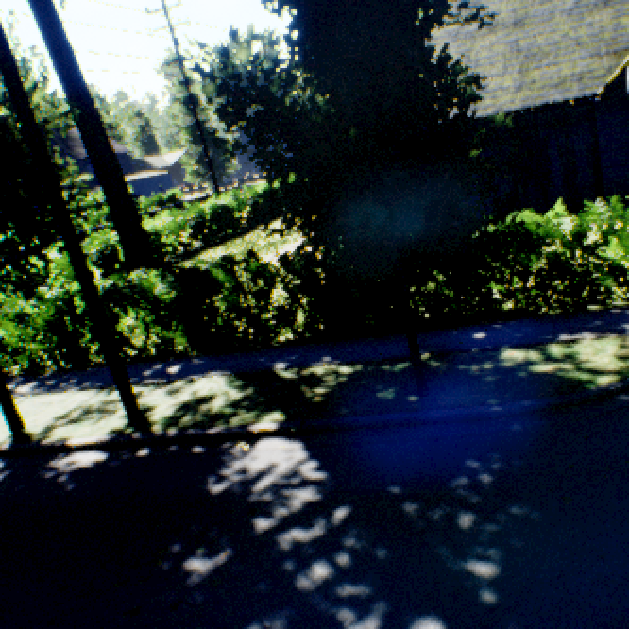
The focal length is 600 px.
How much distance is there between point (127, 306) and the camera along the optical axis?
12996 millimetres

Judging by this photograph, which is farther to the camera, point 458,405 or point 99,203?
point 99,203

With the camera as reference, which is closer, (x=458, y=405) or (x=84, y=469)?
(x=458, y=405)

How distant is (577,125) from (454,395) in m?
13.5

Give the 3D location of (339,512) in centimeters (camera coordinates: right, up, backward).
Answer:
(30, -208, -647)

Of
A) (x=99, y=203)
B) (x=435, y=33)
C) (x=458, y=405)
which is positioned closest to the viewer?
(x=458, y=405)

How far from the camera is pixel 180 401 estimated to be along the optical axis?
34.7ft

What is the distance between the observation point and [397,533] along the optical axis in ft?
19.2

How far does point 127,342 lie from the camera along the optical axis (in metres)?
13.4

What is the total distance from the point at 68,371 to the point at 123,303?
1743 millimetres

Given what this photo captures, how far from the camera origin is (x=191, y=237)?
96.6 feet

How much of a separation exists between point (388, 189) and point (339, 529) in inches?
157

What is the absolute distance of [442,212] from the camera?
752 cm

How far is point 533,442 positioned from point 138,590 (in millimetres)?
4306

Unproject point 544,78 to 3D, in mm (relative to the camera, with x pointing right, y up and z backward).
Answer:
(7374, 7586, -18167)

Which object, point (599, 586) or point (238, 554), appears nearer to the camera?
point (599, 586)

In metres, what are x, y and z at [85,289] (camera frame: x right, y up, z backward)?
(-3.22, 0.38, -9.55)

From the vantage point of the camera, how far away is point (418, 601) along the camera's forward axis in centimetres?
496

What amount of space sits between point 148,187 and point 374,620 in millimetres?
77881

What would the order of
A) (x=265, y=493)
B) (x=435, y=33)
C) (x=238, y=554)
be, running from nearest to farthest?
(x=238, y=554) < (x=265, y=493) < (x=435, y=33)

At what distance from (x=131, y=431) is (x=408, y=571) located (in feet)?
19.0

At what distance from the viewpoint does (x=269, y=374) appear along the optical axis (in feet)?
35.1

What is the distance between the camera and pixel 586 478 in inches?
226
